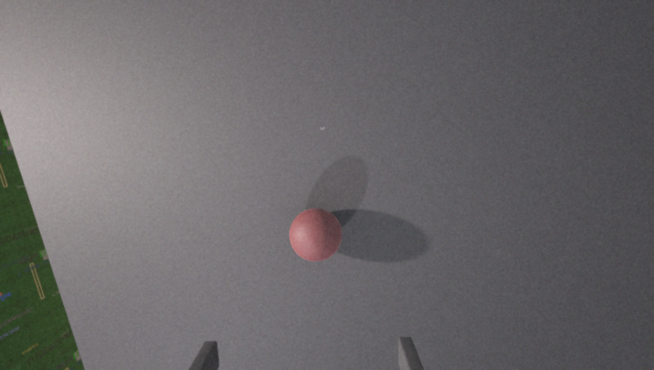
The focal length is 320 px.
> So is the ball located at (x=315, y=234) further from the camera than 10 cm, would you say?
yep
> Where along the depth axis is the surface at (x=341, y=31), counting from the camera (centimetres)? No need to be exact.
24
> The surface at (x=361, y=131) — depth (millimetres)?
249
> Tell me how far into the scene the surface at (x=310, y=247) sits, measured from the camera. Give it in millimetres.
223
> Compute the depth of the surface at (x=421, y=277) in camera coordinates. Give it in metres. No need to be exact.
0.26
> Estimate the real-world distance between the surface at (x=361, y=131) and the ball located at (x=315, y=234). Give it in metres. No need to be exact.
0.09
